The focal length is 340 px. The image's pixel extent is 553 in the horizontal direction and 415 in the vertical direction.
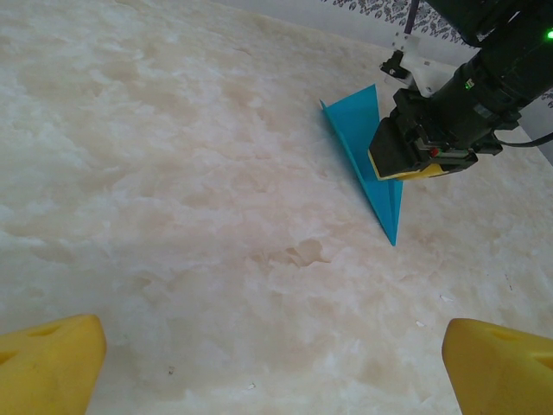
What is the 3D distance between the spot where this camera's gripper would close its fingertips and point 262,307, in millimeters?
189

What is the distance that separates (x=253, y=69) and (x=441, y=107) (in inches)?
10.21

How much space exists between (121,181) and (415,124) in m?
0.26

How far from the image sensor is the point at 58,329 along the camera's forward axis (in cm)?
8.2

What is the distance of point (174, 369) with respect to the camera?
230 mm

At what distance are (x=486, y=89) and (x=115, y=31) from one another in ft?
1.30

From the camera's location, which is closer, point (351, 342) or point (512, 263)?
point (351, 342)

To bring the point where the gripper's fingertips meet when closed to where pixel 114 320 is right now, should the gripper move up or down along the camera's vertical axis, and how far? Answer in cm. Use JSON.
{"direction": "down", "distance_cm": 4.2}

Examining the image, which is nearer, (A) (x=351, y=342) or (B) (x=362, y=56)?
(A) (x=351, y=342)

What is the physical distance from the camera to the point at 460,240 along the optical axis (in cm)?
41.6

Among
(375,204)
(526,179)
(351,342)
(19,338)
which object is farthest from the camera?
(526,179)

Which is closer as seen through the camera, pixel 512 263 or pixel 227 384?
pixel 227 384

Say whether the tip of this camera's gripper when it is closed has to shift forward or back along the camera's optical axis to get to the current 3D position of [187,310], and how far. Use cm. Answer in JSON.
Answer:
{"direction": "forward", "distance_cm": 16.1}

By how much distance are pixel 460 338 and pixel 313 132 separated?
36.5 cm

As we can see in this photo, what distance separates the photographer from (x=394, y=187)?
0.38 meters

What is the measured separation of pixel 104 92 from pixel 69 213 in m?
0.14

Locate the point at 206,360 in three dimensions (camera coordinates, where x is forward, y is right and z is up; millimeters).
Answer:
(240, -46, -107)

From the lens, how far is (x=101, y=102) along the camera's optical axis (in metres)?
0.33

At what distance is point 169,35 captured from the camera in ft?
1.42

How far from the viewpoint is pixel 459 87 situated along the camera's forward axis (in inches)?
10.75

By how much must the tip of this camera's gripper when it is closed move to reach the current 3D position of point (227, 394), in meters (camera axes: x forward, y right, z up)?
(0.139, -0.031, -0.093)

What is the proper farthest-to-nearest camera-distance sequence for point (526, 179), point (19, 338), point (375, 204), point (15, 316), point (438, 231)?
point (526, 179) → point (438, 231) → point (375, 204) → point (15, 316) → point (19, 338)

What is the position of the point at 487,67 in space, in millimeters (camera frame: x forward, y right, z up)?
(251, 162, 107)

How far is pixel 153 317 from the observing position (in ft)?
0.80

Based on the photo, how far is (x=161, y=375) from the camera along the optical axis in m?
0.23

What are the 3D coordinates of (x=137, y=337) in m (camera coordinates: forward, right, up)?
(0.233, -0.092, -0.088)

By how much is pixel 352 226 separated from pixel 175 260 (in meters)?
0.19
